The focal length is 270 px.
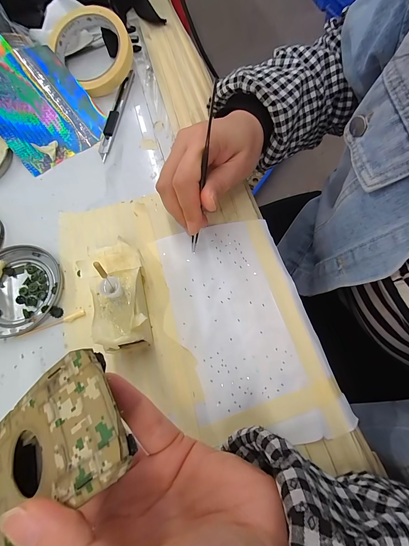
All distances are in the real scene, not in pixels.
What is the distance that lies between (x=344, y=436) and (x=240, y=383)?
0.265 feet

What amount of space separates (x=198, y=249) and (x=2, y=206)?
202mm

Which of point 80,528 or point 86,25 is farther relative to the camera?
point 86,25

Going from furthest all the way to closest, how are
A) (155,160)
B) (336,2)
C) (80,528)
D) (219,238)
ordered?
1. (336,2)
2. (155,160)
3. (219,238)
4. (80,528)

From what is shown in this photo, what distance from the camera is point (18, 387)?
0.217 metres

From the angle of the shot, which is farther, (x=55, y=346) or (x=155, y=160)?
(x=155, y=160)

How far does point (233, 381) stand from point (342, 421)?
3.32 inches

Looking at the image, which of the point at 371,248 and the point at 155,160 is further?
the point at 155,160

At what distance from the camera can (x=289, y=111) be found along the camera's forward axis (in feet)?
0.778

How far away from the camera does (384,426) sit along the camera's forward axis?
0.264 m

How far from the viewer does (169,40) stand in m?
0.324

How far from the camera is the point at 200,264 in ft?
0.799

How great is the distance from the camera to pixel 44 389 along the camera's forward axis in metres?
0.118

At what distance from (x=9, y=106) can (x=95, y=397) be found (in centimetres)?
33.3

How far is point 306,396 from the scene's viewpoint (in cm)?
21.0

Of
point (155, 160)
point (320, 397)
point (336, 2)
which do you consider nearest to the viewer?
point (320, 397)

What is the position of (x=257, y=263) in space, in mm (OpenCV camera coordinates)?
(48, -11, 243)

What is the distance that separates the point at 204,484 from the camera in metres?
0.136

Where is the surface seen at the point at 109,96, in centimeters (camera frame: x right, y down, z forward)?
(-11.4, -21.5, 30.9)

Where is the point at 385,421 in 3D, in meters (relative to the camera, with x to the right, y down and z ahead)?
(0.178, 0.142, 0.272)

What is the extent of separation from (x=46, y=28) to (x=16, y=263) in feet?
0.992

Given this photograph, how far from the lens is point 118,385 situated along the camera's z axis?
0.136 m

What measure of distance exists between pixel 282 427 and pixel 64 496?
5.94 inches
